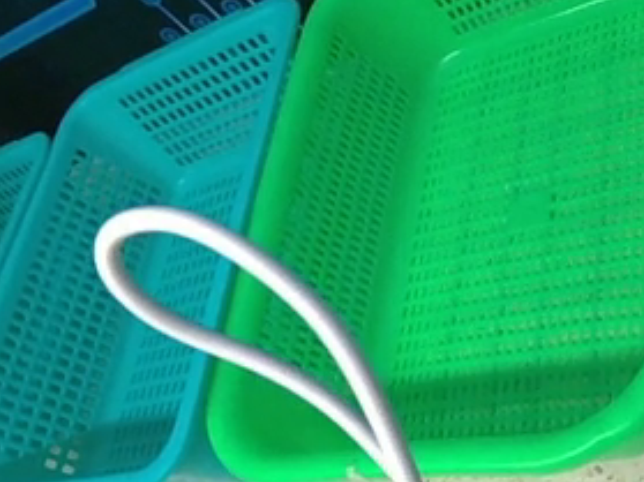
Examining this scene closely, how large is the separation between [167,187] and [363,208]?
10.72 inches

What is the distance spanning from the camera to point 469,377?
49.5 centimetres

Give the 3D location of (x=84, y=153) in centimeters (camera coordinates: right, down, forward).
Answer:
(-19.0, -7.1, 76.4)

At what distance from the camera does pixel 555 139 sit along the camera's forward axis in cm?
54.1

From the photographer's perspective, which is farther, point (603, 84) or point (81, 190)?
point (81, 190)

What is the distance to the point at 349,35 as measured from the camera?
61.3 cm

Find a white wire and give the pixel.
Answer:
(266, 310)

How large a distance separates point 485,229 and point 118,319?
13.08 inches

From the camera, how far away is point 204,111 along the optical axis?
73.9 centimetres

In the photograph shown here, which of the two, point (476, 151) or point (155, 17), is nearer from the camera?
point (476, 151)

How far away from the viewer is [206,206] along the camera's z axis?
761 millimetres

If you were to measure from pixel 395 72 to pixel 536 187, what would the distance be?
0.501 ft

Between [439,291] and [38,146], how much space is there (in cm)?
40.2

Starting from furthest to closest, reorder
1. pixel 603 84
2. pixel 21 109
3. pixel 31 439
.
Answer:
pixel 21 109 → pixel 31 439 → pixel 603 84

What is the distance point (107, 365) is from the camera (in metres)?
0.721

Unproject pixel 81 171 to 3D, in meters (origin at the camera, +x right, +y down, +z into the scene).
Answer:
(-0.191, -0.056, 0.760)

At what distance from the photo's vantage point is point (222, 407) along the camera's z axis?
0.474m

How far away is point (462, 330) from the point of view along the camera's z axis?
20.27 inches
